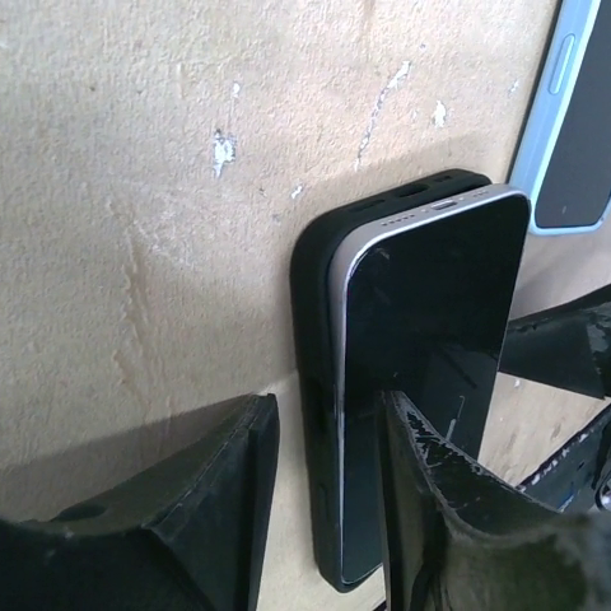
Q1. How far is the light-blue shell seen at column 542, row 125 beyond where the jaws currently end, along the gripper axis in millimetres?
A1. 86 mm along the approach axis.

Q2. so is the light-blue shell seen at column 542, row 125 left of the tool tip or what
Reply YES or NO.
A2. NO

